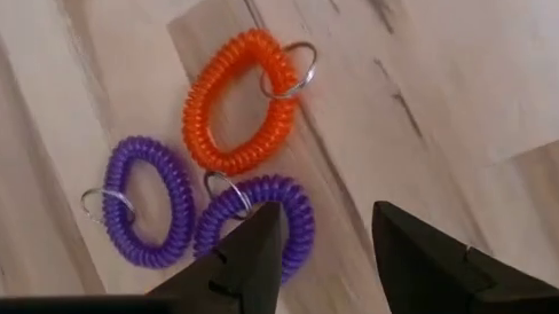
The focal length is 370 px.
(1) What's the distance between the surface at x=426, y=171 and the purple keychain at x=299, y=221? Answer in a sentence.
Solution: The distance of the surface at x=426, y=171 from the purple keychain at x=299, y=221 is about 5.1 centimeters.
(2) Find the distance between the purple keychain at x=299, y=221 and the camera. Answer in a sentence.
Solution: In this image, the depth of the purple keychain at x=299, y=221 is roughly 14.4 centimeters.
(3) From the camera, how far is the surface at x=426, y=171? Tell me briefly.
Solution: The depth at the surface at x=426, y=171 is 13.2 centimeters.
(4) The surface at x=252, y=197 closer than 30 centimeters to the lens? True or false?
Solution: true
